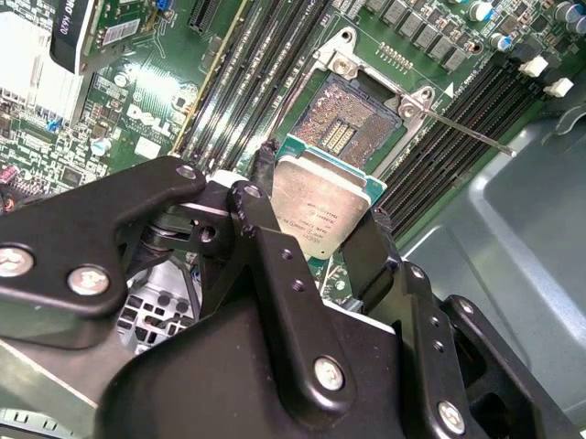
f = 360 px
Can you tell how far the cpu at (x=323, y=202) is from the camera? Approx. 15 cm.
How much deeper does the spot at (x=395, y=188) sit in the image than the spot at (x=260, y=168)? Approx. 9 cm.
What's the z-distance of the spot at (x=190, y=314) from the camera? Approx. 31 cm.
